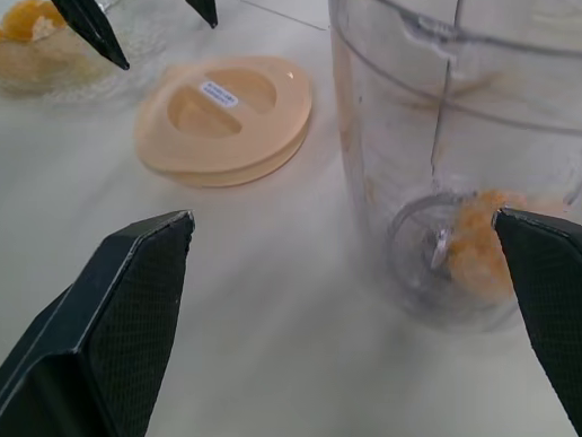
Prompt: Any idea how wide the lid near (223, 122) is? Roughly is fine.
Response: 13 cm.

Prompt: From where this photo was taken, how far away is the lid near (223, 122)? Roughly is fine.
Response: 33 cm.

